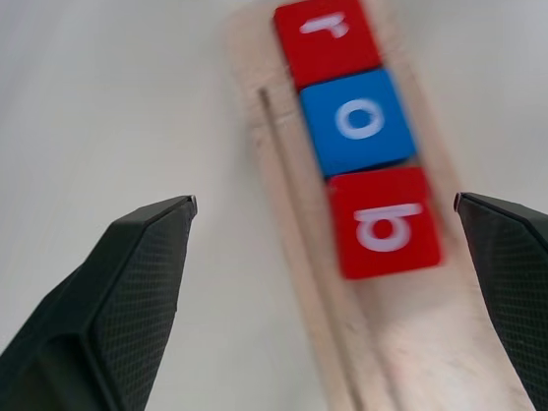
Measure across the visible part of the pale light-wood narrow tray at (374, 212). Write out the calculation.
True size ≈ 6.0 cm
Edge pixels: (282, 243), (458, 185)
Apparent size = √((458 − 282)² + (243 − 185)²) = 185 px
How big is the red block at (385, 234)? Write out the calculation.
True size ≈ 2.9 cm
Edge pixels: (375, 171), (392, 273)
Apparent size = √((392 − 375)² + (273 − 171)²) = 103 px
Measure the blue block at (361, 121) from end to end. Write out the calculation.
True size ≈ 2.9 cm
Edge pixels: (311, 134), (402, 111)
Apparent size = √((402 − 311)² + (134 − 111)²) = 94 px
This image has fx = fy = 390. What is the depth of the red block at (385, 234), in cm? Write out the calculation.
Distance from the camera = focal length × true size / apparent size = 390 × 2.9 / 103 = 11.0 cm
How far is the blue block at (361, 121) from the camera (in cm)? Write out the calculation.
Distance from the camera = focal length × true size / apparent size = 390 × 2.9 / 94 = 12.0 cm
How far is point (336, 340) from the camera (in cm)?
11.1
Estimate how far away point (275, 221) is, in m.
0.130
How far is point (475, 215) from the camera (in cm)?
9.3
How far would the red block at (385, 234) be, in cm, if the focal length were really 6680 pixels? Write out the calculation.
Distance from the camera = focal length × true size / apparent size = 6680 × 2.9 / 103 = 188.1 cm
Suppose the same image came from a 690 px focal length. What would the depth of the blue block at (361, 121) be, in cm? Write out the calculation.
Distance from the camera = focal length × true size / apparent size = 690 × 2.9 / 94 = 21.3 cm
